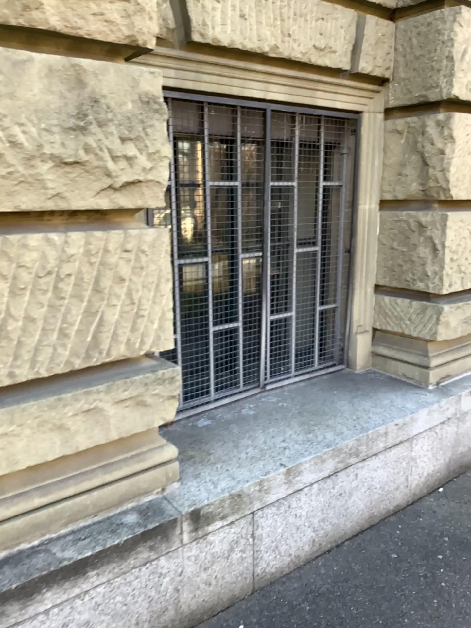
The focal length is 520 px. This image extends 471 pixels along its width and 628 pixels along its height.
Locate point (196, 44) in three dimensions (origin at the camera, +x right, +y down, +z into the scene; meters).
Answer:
(-0.16, -1.09, 2.17)

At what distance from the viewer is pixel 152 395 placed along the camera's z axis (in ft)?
6.07

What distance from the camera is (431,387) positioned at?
3027mm

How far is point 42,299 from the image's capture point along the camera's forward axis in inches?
63.1

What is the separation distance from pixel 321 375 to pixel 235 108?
163cm

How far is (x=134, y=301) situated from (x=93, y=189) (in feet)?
1.32

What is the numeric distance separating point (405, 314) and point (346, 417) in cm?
79

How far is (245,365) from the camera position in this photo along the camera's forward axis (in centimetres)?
294

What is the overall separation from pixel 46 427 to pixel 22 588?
0.48 m

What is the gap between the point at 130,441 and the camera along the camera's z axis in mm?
1926

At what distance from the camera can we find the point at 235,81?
7.99 feet

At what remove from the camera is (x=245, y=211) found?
273cm

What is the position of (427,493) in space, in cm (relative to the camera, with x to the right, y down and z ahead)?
(107, 104, 292)

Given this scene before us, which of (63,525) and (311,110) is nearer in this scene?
(63,525)

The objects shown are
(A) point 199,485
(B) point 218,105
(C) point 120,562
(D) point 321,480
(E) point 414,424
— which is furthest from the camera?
(E) point 414,424

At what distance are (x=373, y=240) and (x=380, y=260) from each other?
0.43 feet

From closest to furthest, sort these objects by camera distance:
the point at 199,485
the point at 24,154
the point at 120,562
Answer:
the point at 24,154, the point at 120,562, the point at 199,485

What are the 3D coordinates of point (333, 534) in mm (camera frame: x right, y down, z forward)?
(468, 1075, 2479)

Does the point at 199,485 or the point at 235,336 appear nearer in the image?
the point at 199,485

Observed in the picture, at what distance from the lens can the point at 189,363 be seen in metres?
2.62

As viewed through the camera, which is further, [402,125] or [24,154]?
[402,125]

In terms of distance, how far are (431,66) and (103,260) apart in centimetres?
208

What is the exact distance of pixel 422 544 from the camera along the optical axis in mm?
2482
